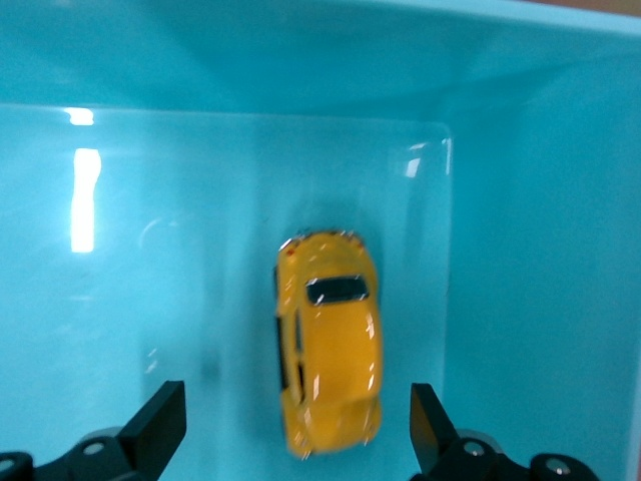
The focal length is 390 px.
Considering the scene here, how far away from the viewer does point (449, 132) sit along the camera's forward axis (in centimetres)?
19.5

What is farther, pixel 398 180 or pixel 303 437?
pixel 398 180

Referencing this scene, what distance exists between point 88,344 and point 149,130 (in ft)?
0.31

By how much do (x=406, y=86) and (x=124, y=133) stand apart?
0.373ft

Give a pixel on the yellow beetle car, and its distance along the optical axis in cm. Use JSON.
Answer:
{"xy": [330, 342], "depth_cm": 14.8}

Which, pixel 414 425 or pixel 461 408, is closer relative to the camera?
pixel 414 425

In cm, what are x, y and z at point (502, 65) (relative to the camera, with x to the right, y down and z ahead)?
(5.5, -5.5, 11.8)

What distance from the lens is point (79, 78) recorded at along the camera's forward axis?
0.13m

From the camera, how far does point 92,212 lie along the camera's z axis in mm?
159

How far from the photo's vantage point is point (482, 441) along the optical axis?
4.15 inches

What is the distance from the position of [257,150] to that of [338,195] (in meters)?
0.04

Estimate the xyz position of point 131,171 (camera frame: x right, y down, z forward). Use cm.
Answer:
(-8.0, -3.0, 16.1)

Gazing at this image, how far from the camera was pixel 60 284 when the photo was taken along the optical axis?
15.9 cm

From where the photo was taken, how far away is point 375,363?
151 mm

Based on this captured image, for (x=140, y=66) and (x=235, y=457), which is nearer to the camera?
(x=140, y=66)

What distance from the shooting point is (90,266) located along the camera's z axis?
161mm

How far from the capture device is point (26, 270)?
15.5 centimetres

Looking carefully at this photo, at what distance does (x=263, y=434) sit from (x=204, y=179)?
126mm
